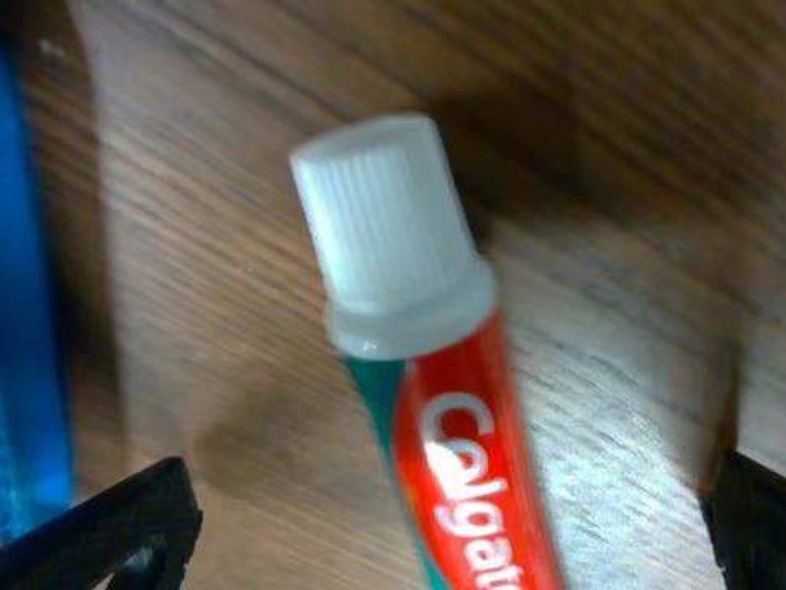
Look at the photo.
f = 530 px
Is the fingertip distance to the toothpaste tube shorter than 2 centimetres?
no
